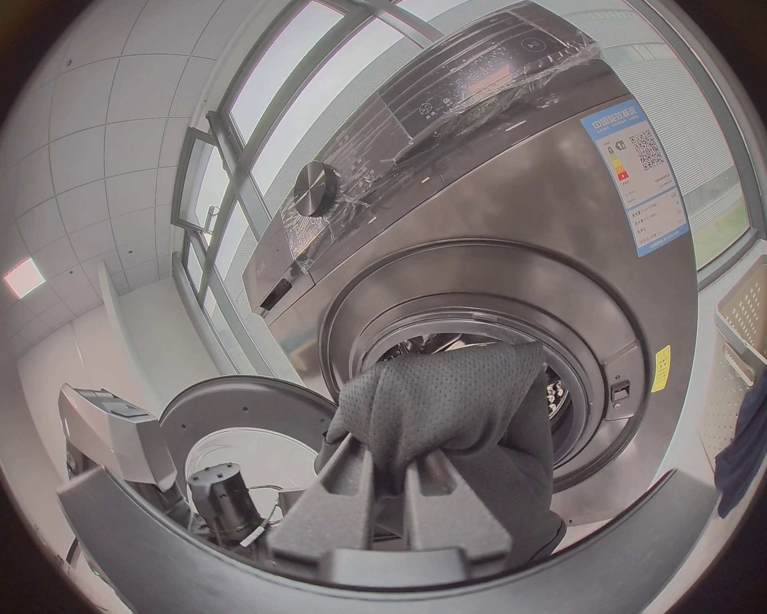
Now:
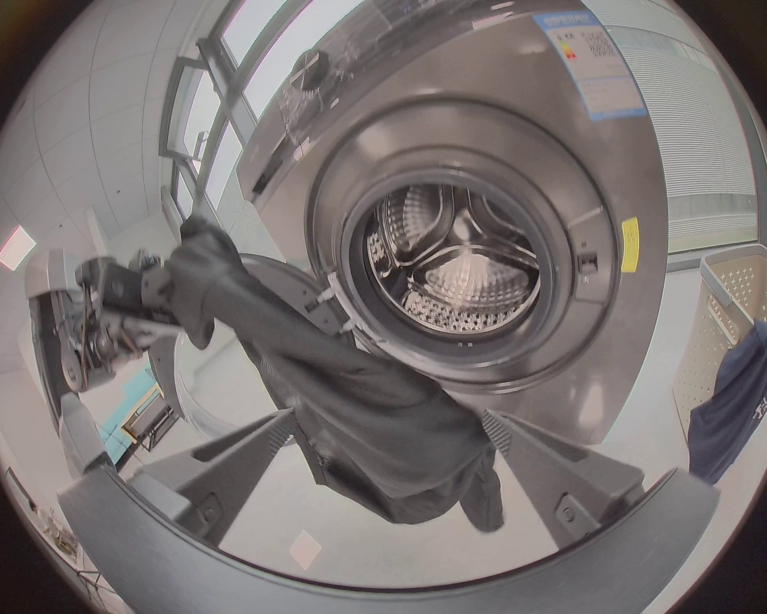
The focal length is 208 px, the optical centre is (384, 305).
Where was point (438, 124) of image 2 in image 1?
[467, 271]
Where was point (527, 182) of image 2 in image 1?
[564, 328]
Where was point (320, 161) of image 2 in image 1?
[333, 297]
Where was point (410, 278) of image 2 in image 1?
hidden
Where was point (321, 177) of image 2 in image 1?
[334, 310]
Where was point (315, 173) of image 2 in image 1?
[328, 307]
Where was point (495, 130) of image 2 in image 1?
[533, 279]
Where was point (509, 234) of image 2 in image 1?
hidden
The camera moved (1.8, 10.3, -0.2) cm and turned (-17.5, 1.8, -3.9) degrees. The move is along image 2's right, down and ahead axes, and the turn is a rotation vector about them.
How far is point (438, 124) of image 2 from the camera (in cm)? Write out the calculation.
Match in image 1: (467, 271)
Lens distortion: too large to triangulate
Depth ≈ 16.0 cm
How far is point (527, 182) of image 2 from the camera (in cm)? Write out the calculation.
Match in image 1: (564, 328)
Lens distortion: too large to triangulate
Depth ≈ 15.5 cm
